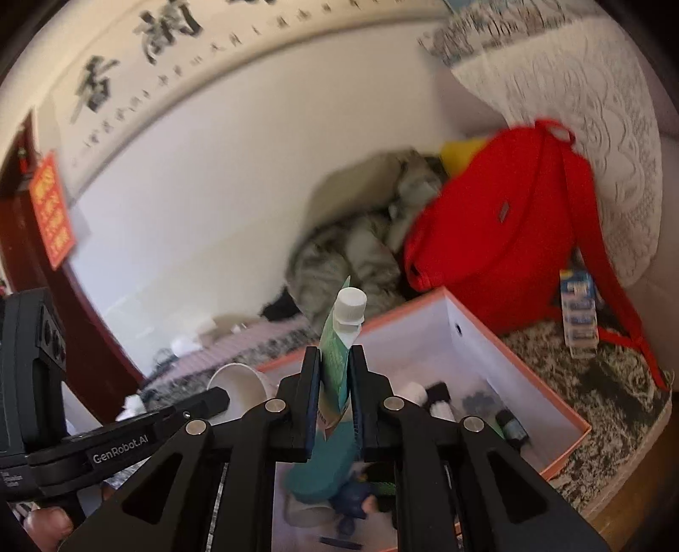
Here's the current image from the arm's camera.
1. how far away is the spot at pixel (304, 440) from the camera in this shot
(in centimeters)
6.6 centimeters
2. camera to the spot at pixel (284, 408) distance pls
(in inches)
2.9 inches
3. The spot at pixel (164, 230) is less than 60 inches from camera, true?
yes
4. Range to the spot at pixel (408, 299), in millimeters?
567 millimeters
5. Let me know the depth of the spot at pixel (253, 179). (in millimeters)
747 millimeters
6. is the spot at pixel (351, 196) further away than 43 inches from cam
no
